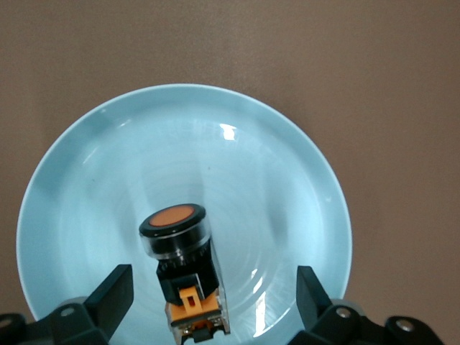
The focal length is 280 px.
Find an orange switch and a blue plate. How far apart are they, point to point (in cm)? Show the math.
Orange switch: pixel (184, 273), depth ≈ 13.9 cm
Blue plate: pixel (216, 144), depth ≈ 16.3 cm
Gap in the image plane ≈ 6.9 cm
Depth gap = 16.3 − 13.9 = 2.4 cm
Distance = √(gap in the image plane² + depth gap²) = √(6.9² + 2.4²) = 7.3 cm
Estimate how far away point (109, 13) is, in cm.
16.0
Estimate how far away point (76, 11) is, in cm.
15.9
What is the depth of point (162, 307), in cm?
17.2
